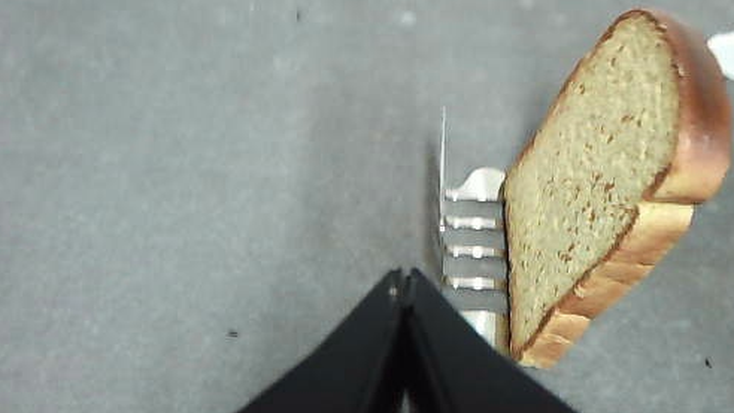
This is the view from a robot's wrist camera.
Should the hand be moved left or right to match up with the rack at (469,243)? Tell me briefly.
Pretty sure it's right.
how far is the rack at (469,243) in front of gripper along the direction its pointing
In inches, please. Tell me briefly.
7.7 in along the approach axis.
